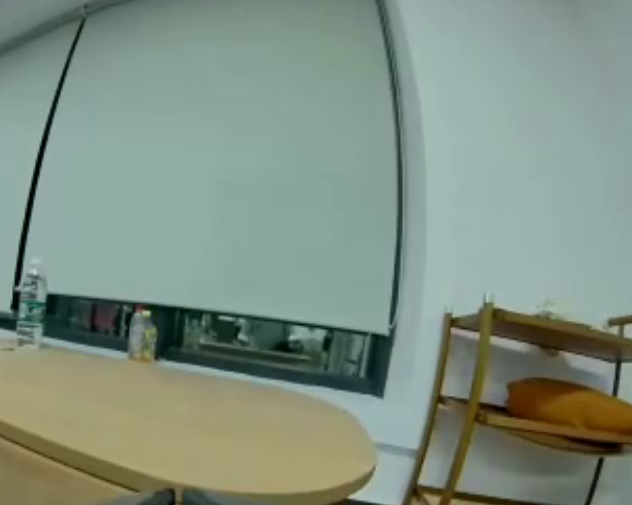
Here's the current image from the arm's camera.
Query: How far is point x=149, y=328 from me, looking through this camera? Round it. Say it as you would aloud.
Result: Ninety-eight centimetres
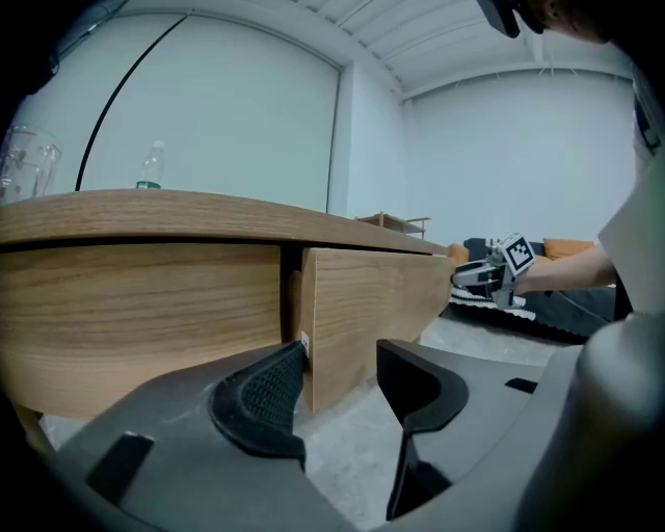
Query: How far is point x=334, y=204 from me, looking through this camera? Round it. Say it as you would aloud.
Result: One hundred twenty centimetres
